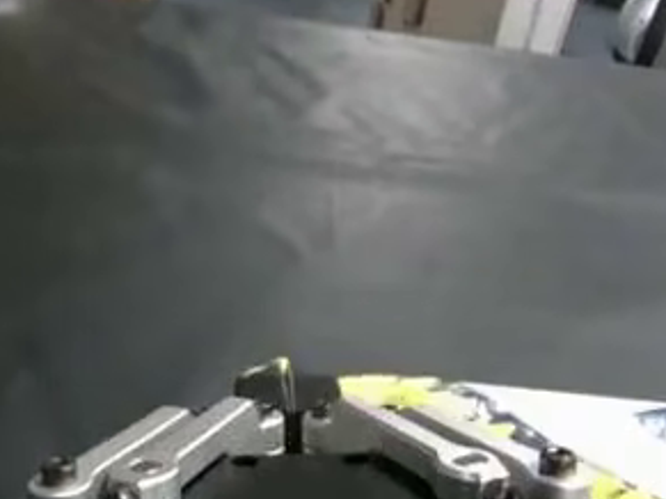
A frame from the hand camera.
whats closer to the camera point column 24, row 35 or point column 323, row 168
point column 323, row 168
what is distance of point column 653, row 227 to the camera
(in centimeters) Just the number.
37.4
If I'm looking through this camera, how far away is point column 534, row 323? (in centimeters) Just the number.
29.9
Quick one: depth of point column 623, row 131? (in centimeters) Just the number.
45.6
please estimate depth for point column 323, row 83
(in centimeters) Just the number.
44.0
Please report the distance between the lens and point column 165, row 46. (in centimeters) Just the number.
44.5
